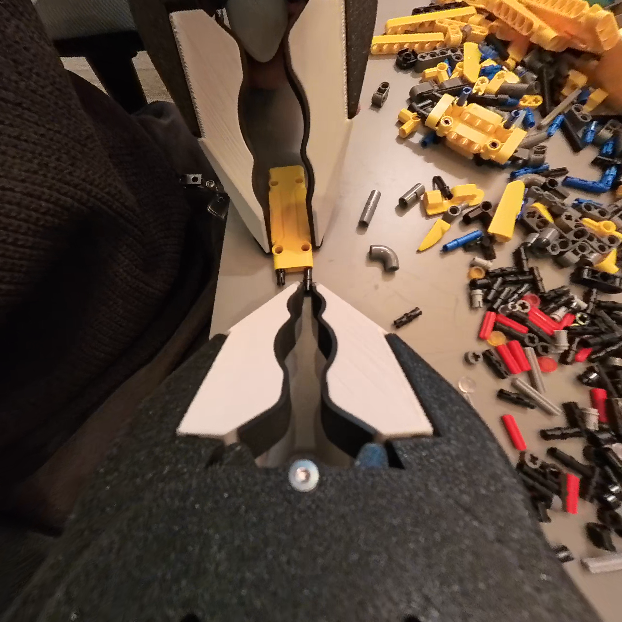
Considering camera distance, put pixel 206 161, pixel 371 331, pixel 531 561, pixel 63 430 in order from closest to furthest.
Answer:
pixel 531 561 < pixel 371 331 < pixel 63 430 < pixel 206 161

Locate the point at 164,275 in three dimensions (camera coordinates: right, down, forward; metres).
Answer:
(-0.113, -0.027, 0.201)

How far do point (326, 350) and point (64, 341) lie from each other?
0.177 meters

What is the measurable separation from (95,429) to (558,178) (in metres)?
0.377

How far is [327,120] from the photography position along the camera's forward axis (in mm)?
123

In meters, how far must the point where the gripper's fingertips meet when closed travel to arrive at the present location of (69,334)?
0.160

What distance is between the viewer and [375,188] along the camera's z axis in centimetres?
17.4

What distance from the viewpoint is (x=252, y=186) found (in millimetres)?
133

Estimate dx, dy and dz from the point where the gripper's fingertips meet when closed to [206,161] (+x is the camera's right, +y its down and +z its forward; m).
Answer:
(-0.113, -0.148, 0.131)

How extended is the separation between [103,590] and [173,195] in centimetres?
24.2

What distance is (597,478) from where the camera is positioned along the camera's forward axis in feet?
0.395

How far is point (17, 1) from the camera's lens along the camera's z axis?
0.129 metres

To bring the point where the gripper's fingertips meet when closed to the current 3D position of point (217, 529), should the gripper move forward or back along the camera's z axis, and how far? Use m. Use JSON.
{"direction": "back", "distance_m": 0.108}

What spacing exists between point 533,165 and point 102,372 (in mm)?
334

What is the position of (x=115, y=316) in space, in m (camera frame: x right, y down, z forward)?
(-0.138, 0.004, 0.184)

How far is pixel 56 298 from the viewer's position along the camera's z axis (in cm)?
15.4

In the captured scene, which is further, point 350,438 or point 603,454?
point 603,454

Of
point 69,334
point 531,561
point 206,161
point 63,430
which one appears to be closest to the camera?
point 531,561

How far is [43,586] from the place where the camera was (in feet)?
0.135

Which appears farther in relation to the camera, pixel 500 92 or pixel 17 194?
pixel 500 92

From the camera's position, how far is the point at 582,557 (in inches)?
4.59

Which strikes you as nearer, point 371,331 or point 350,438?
point 350,438

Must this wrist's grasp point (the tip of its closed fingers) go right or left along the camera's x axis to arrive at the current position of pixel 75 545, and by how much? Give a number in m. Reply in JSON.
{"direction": "left", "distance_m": 0.042}

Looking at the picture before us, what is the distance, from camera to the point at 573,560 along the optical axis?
0.382ft

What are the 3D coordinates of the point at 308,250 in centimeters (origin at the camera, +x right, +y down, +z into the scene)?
(-0.1, -3.6, 15.7)

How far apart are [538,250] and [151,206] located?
10.34 inches

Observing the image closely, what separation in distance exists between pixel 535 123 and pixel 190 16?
0.719 feet
